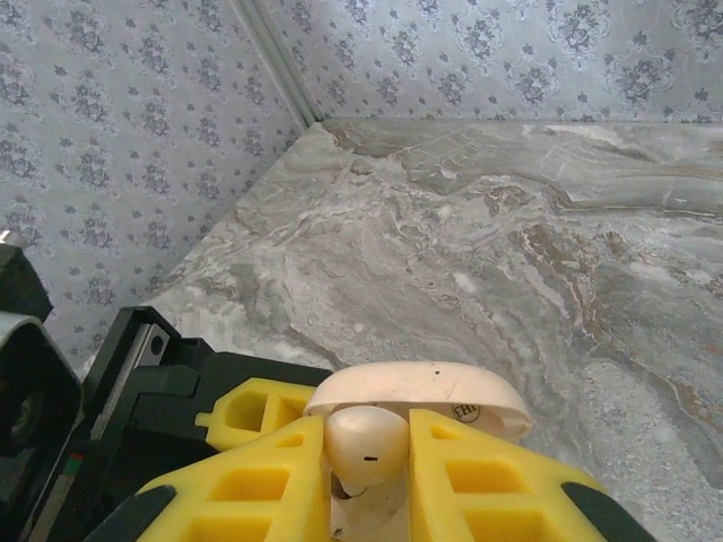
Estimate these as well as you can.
The depth at the grey marbled worktop @ x=486, y=250 is 44.8 cm.
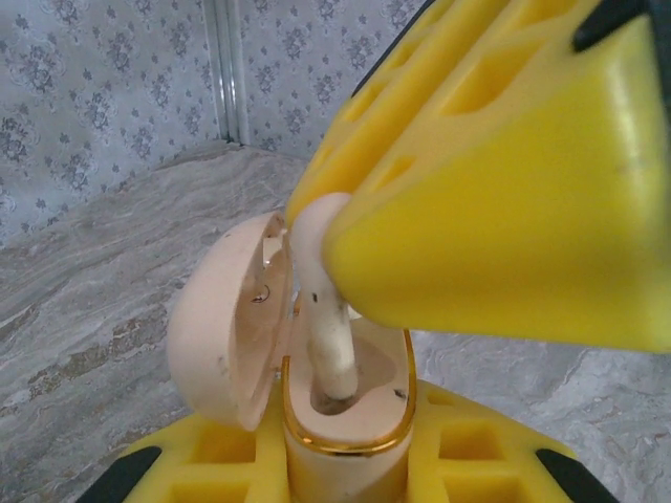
The depth at the surface at x=204, y=85 is 72.1 cm.
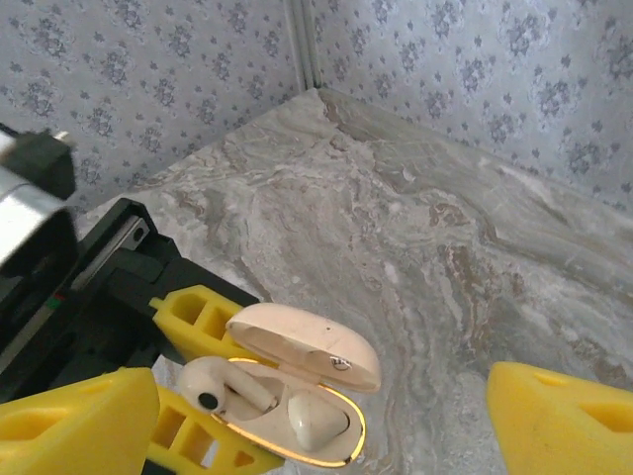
The depth at the earbuds @ x=318, y=423 is 11.3 cm.
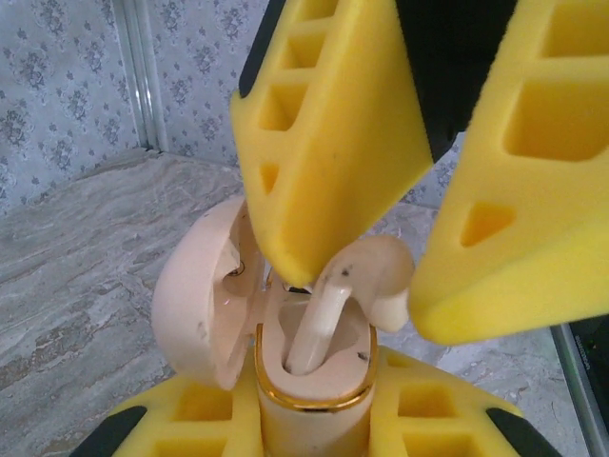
The depth at the charging case @ x=314, y=386 is 5.9 cm.
